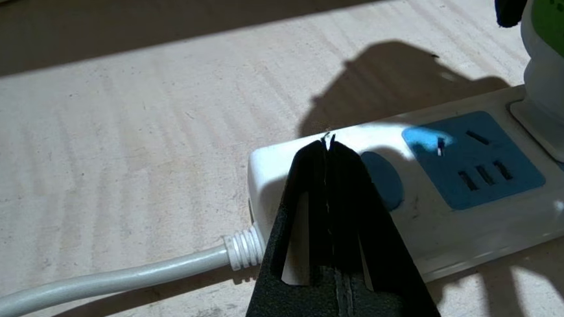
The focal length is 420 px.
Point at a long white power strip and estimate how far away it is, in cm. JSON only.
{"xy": [459, 231], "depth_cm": 12.2}
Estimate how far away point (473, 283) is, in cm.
13.7
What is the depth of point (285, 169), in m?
0.126
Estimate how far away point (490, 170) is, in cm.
13.1
